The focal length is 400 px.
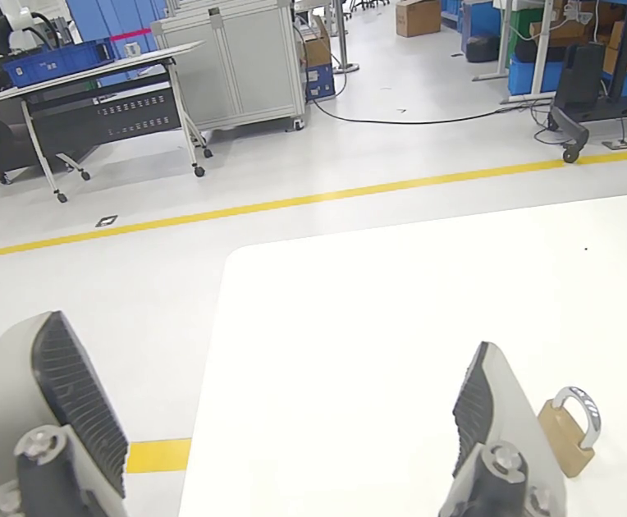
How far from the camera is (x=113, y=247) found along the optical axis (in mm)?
2123

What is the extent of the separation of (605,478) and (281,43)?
3.28m

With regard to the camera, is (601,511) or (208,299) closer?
(601,511)

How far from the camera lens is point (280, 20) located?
9.725 ft

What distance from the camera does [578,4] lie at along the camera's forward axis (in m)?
2.77

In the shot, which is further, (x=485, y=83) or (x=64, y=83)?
(x=485, y=83)

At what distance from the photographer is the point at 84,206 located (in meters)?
2.68

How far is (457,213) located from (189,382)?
141.6 centimetres

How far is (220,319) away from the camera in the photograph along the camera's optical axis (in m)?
0.43

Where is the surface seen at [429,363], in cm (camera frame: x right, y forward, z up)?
(10.4, 34.6, -9.3)

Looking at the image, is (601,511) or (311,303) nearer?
(601,511)

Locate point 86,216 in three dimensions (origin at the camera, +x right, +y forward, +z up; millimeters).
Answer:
(-1486, 2547, 285)

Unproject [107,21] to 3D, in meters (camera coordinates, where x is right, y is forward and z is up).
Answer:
(-3.031, 6.076, 3.484)

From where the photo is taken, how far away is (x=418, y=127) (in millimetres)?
2911

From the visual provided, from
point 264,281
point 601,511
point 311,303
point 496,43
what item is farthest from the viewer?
point 496,43

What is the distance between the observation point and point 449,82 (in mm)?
3713

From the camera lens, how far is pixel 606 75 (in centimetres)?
252.7

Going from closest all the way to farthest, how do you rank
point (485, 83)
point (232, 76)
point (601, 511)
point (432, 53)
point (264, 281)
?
point (601, 511) < point (264, 281) < point (232, 76) < point (485, 83) < point (432, 53)

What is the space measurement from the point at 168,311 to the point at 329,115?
7.880ft

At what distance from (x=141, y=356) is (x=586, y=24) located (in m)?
3.31

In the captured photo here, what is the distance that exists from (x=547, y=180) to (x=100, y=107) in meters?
2.72

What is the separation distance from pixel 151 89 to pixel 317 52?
1620mm

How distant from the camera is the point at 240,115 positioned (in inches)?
129.17
